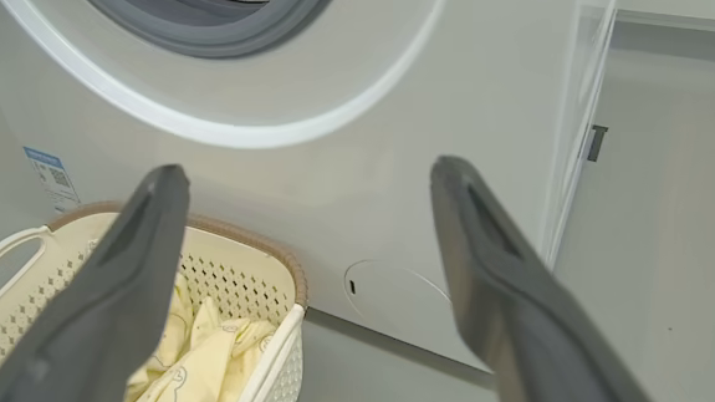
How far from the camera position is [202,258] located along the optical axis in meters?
0.593

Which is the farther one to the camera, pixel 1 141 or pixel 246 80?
pixel 1 141

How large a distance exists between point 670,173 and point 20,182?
0.853 m

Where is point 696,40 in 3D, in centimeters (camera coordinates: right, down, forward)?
(53.2, -25.2, 98.3)

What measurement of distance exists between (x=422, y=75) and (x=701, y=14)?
701mm

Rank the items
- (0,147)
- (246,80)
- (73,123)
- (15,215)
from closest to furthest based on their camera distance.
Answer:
1. (246,80)
2. (73,123)
3. (15,215)
4. (0,147)

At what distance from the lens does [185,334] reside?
601mm

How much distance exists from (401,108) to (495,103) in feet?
0.210

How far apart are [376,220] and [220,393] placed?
18.2 centimetres

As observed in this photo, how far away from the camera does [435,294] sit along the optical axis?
52.8 centimetres

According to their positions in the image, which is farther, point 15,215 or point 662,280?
point 15,215

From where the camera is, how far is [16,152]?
902mm

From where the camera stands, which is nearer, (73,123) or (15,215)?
(73,123)

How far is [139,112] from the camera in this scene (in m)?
0.546

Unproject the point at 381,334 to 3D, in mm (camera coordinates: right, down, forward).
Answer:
(21, 127, 638)

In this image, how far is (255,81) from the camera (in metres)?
0.481

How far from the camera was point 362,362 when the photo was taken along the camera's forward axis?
0.617m

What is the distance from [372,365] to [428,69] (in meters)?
0.330

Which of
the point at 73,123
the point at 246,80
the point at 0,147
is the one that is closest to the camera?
the point at 246,80

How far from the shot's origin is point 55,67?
1.812ft

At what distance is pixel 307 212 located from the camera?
52.9 cm

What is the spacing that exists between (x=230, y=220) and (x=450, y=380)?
24.6cm

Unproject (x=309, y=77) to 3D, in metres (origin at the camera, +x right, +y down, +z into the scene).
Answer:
(-0.036, -0.091, 0.454)
